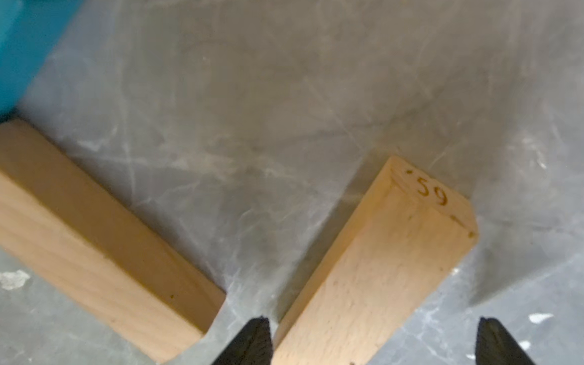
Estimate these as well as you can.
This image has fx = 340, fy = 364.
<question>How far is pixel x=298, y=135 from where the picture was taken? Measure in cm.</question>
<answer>~8.8 cm</answer>
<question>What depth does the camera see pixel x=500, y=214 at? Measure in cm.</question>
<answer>~8.2 cm</answer>
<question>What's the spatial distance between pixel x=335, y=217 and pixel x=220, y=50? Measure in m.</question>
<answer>~0.050 m</answer>
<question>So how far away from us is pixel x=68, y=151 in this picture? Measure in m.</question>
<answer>~0.113 m</answer>
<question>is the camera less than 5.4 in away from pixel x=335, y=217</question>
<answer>yes</answer>
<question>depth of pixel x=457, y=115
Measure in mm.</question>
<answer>~73 mm</answer>
